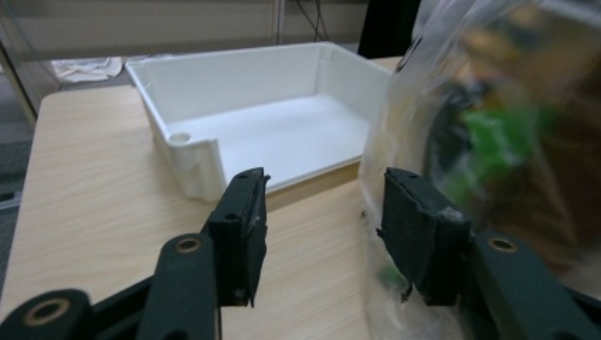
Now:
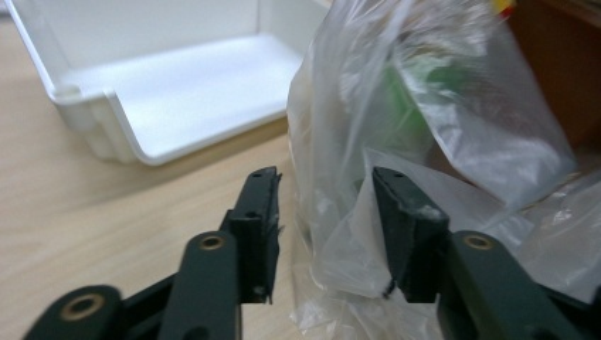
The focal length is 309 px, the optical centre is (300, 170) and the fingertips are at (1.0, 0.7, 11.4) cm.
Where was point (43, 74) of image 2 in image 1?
[160, 122]
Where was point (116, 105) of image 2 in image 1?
[215, 148]
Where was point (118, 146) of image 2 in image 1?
[206, 186]
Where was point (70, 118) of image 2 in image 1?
[177, 158]
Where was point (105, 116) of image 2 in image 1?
[204, 158]
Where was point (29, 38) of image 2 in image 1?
[146, 96]
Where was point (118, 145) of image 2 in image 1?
[206, 184]
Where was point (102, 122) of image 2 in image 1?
[200, 163]
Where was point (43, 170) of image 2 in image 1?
[140, 205]
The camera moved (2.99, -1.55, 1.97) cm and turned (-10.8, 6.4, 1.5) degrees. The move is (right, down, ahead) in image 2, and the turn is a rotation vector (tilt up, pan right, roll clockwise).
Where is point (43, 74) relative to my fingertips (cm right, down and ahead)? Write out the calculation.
Same point in image 1: (160, 122)
Lens distortion: small
Corrected for the turn = (160, 122) rotated by (10.8, -6.4, -1.5) degrees = (105, 59)
Parallax in x = 105 - 43 = 62 px
Pixels from centre = 105 - 300 = -195 px
Depth = (focal length · move right - pixels from centre · move ahead) / parallax = (309 · 2.99 - (-195) · 1.97) / 62 = (923.91 - (-384.15)) / 62 = 1308.06 / 62 = 21.1 cm
Right of the camera ≈ -17.8 cm
Down from the camera ≈ -6.7 cm
Offset = (right, down, depth) - fingertips = (-17.8, -6.7, 21.1) - (1.0, 0.7, 11.4) = (-18.8, -7.4, 9.7) cm
Is that point where the fingertips would close? no
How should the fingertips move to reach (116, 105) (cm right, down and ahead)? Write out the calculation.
Same point in image 1: (215, 148)
Lens distortion: small
Corrected for the turn = (215, 148) rotated by (10.8, -6.4, -1.5) degrees = (172, 89)
Parallax in x = 172 - 116 = 56 px
Pixels from centre = 172 - 300 = -128 px
Depth = (focal length · move right - pixels from centre · move ahead) / parallax = (309 · 2.99 - (-128) · 1.97) / 56 = (923.91 - (-252.16)) / 56 = 1176.07 / 56 = 21.0 cm
Right of the camera = (x - centre x) · depth / focal length = (116 - 300) · 21.0 / 309 = -12.5 cm
Down from the camera = (y - centre y) · depth / focal length = (105 - 170) · 21.0 / 309 = -4.4 cm
Offset = (right, down, depth) - fingertips = (-12.5, -4.4, 21.0) - (1.0, 0.7, 11.4) = (-13.5, -5.1, 9.6) cm
Is that point where the fingertips would close? no
